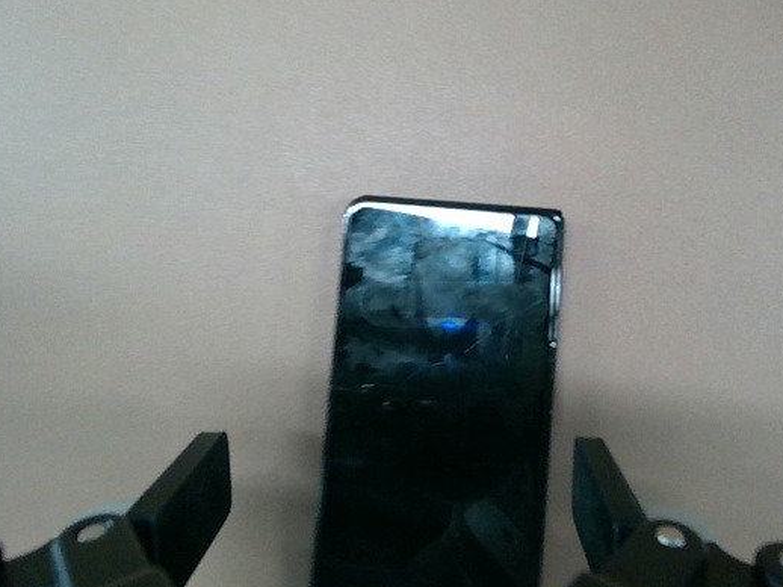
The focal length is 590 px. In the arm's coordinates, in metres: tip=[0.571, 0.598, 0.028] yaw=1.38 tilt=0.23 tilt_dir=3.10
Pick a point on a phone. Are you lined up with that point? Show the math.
Phone: at (439, 403)
Going straight down, the gripper lands at: (411, 437)
Error right in the image ≈ 0.008 m
Error up in the image ≈ 0.011 m
Image right, in the arm's axes = (cos(yaw), sin(yaw)) = (cos(1.38), sin(1.38)) = (0.190, 0.982)
Image up, in the arm's axes = (-sin(yaw), cos(yaw)) = (-0.982, 0.190)
Move = error right · image right + error up · image up = 0.008 · (0.190, 0.982) + 0.011 · (-0.982, 0.190) = (-0.009, 0.010) m
Goal = tip + move = (0.571, 0.598) + (-0.009, 0.010) = (0.562, 0.608) m
Distance to move = √((-0.009)² + 0.010²) = 0.013 m
Lined up (within 0.02 m)? 0.013 < 0.02, so yes
